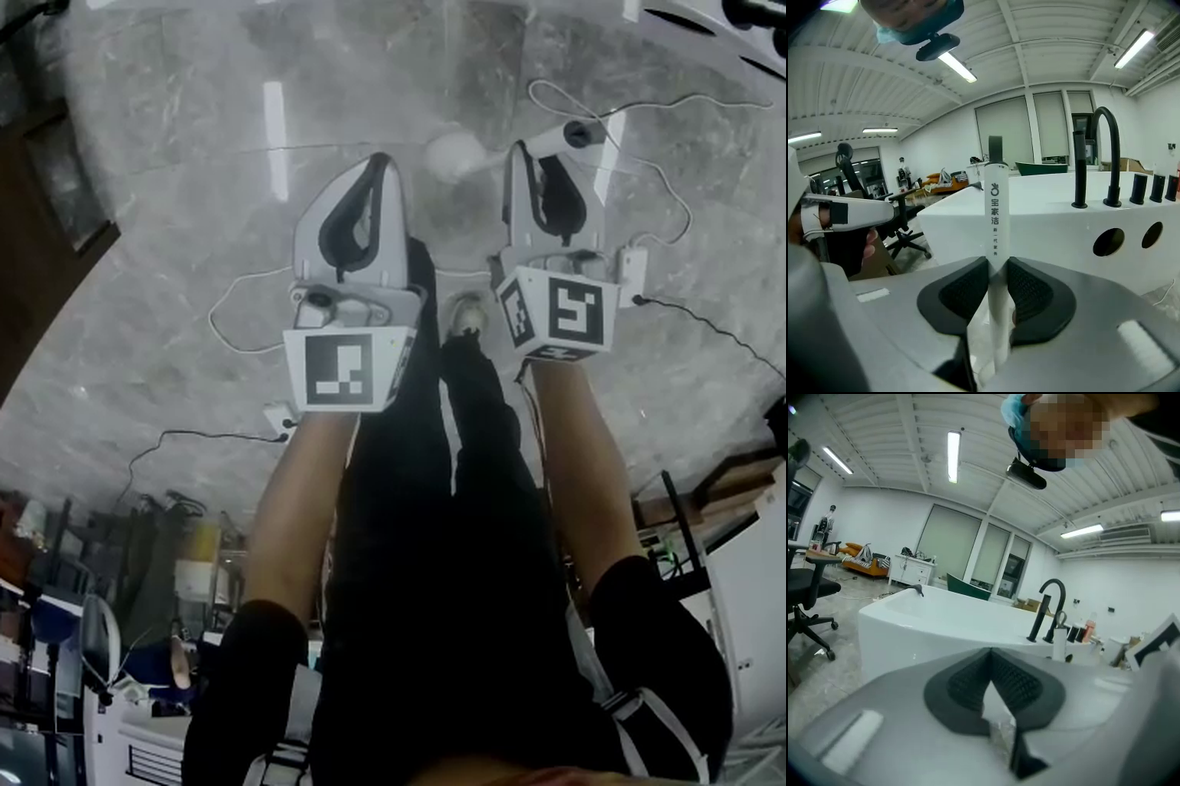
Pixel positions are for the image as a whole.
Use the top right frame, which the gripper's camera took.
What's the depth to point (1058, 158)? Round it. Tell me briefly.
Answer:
Depth: 2.5 m.
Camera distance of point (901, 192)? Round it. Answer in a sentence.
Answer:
The depth is 2.7 m.
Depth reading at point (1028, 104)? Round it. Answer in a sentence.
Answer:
Its depth is about 2.3 m.
